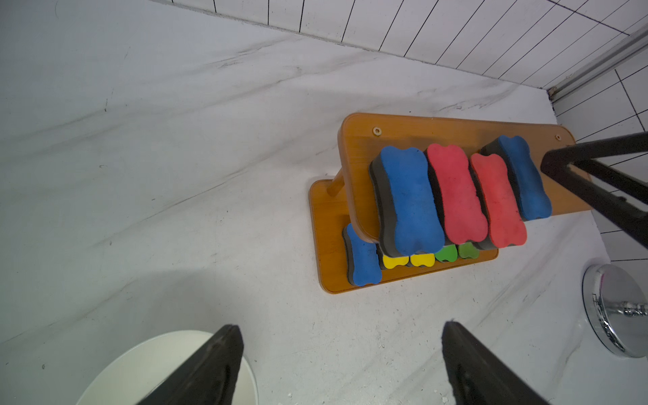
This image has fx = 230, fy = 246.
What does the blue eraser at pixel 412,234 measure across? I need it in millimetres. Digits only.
37
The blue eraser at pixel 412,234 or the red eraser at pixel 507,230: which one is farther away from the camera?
red eraser
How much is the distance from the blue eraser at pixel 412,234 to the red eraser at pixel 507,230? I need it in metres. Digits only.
0.083
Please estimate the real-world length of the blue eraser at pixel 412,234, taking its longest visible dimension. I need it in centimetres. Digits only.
6.6
